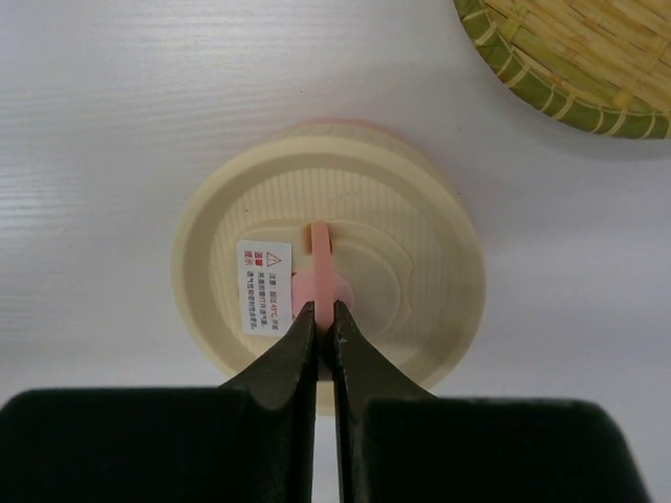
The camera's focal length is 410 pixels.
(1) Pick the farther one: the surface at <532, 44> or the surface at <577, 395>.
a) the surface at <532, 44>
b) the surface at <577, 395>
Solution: b
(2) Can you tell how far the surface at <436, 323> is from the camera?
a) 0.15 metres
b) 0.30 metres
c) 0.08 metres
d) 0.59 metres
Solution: a
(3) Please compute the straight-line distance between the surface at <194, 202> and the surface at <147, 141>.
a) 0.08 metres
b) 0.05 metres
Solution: a
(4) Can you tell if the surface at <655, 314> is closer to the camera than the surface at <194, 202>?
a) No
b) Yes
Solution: a
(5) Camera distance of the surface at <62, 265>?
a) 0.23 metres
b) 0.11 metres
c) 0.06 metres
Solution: a
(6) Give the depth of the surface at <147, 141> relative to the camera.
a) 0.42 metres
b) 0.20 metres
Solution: b
